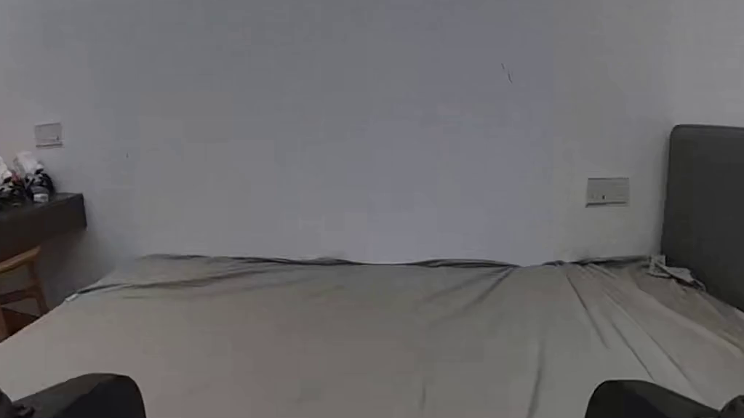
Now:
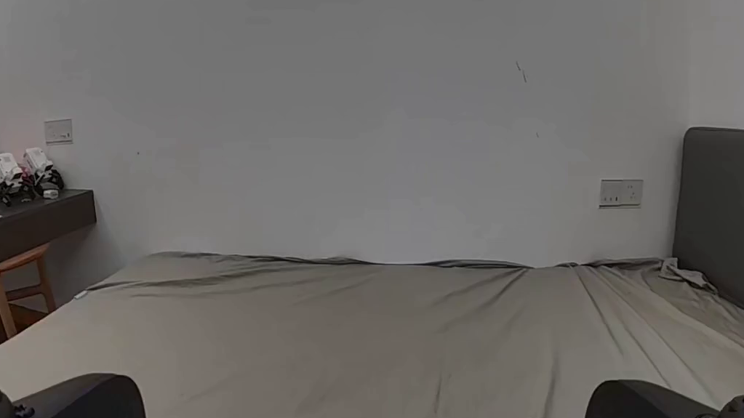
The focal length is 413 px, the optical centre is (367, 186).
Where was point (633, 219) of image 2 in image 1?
[619, 217]
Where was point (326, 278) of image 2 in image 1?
[315, 278]
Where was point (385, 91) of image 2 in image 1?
[372, 92]
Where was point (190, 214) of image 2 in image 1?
[180, 217]
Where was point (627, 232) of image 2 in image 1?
[614, 230]
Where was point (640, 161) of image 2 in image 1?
[626, 160]
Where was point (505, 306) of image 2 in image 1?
[492, 304]
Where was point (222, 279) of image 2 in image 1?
[212, 281]
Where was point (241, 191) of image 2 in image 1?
[230, 193]
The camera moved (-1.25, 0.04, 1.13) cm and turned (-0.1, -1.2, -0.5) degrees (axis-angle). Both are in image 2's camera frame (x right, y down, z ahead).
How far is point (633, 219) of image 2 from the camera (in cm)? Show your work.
Match in image 1: (619, 217)
Lens distortion: too large to triangulate
Depth by eye ≈ 129.4 cm
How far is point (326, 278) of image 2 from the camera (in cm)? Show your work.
Match in image 1: (315, 278)
Lens distortion: small
With the camera's turn undone = (315, 278) rotated by (0.1, 1.2, 0.5) degrees = (323, 277)
Parallax in x = 323 − 326 = -3 px, too small to triangulate
Depth by eye ≈ 125.3 cm
